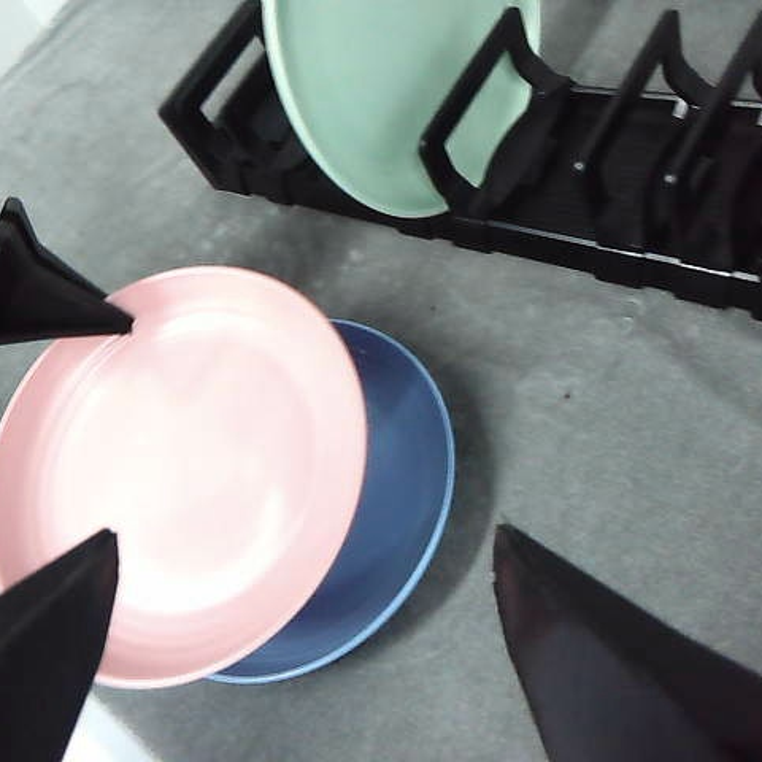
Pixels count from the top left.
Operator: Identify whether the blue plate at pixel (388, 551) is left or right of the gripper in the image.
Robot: right
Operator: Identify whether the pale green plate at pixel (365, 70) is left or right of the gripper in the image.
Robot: right
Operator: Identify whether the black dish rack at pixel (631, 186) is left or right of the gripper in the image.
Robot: right
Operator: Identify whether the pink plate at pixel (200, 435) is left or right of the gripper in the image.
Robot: left
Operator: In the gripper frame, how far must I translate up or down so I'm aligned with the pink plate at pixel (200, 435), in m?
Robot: down by 0.084 metres
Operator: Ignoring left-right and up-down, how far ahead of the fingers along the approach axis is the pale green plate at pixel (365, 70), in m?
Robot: 0.318 metres
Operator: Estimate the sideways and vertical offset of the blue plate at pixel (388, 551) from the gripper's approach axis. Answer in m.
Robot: right by 0.040 metres / down by 0.130 metres
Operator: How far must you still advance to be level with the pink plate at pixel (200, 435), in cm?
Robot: 22.0 centimetres
